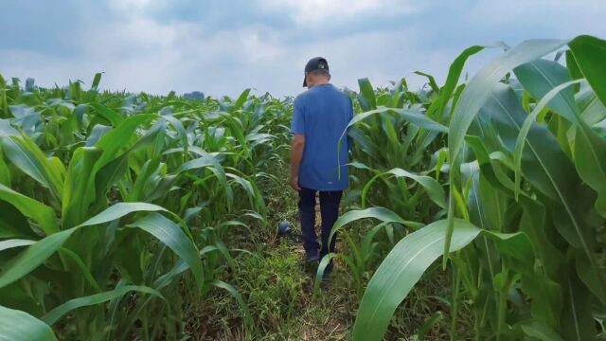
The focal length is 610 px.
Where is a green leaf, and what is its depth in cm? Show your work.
Pixel: (95, 300)
Opposite edges: (42, 317), (155, 290)
Size in pixels = √((155 - 42)² + (317 - 290)²) = 116 px
Physical size ≈ 52.3 cm
Distance from the camera = focal length × physical size / size in pixels = 610 × 52.3 / 116 = 275.0 cm
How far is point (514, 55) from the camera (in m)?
2.196
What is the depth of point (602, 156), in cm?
238.6
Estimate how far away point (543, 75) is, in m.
2.509
